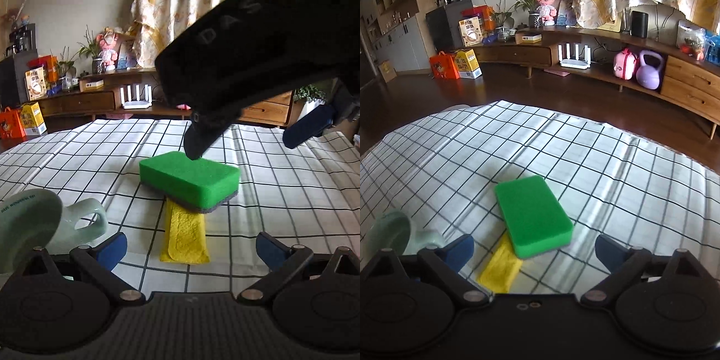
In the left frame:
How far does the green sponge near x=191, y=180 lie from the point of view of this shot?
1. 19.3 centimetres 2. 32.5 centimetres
1. 19.3 centimetres

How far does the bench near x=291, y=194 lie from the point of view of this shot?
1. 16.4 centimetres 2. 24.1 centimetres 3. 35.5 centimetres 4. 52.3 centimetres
2. 24.1 centimetres

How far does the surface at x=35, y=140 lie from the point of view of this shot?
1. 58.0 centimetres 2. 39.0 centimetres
2. 39.0 centimetres

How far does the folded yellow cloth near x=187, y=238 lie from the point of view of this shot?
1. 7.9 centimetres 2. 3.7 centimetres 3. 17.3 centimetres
3. 17.3 centimetres

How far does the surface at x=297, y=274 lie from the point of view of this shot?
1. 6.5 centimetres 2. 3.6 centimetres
1. 6.5 centimetres

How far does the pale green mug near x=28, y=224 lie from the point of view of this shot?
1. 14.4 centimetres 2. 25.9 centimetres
1. 14.4 centimetres

